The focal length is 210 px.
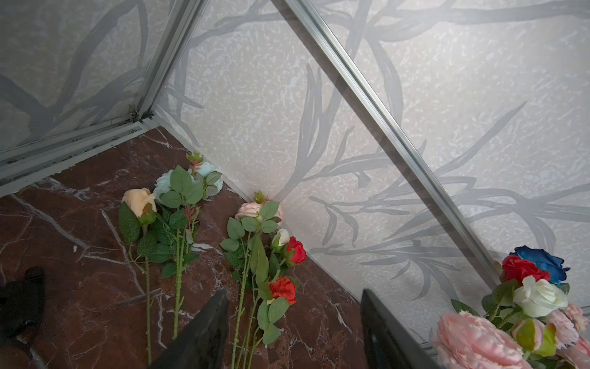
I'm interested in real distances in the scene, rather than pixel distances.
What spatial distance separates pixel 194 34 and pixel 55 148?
1.043ft

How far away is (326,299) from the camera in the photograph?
595mm

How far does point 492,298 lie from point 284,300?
1.291ft

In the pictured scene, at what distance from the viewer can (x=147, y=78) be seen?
0.46m

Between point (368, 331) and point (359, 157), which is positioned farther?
point (359, 157)

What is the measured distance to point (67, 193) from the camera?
309 mm

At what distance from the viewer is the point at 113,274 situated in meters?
0.30

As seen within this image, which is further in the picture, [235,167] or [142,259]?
[235,167]

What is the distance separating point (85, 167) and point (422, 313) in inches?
39.44

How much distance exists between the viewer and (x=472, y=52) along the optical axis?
0.37 meters

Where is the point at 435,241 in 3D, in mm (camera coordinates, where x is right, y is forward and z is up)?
(401, 585, -153)

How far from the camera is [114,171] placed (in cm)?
37.4

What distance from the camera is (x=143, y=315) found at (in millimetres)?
298

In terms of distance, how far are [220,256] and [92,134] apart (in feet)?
1.12

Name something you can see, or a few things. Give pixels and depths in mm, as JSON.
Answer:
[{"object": "loose flowers", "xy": [255, 255], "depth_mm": 445}, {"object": "table", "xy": [80, 255], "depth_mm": 284}]

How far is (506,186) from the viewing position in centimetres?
47.7

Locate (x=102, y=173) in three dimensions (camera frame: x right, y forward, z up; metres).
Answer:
(-0.333, 0.359, 0.017)

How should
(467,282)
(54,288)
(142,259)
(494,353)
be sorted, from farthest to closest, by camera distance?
(467,282)
(142,259)
(54,288)
(494,353)
